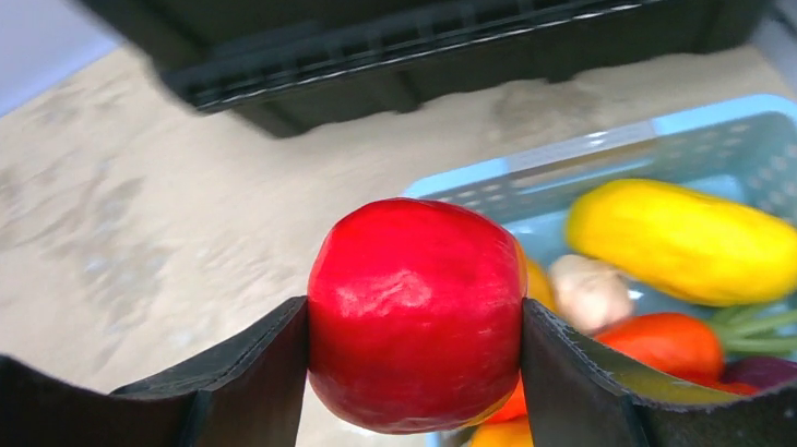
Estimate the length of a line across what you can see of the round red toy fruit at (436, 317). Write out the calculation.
Actual size: about 5.7 cm
Edge pixels: (308, 310), (521, 323)
Size in the image = sqrt((521 - 308)^2 + (323 - 310)^2) = 213 px
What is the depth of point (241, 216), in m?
0.405
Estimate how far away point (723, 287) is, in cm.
24.0
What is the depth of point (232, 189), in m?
0.418
